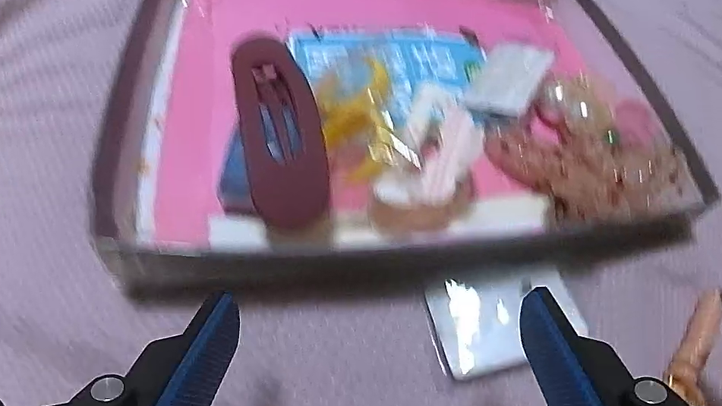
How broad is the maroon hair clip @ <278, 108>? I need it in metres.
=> 0.033 metres
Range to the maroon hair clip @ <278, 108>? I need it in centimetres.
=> 18.8 centimetres
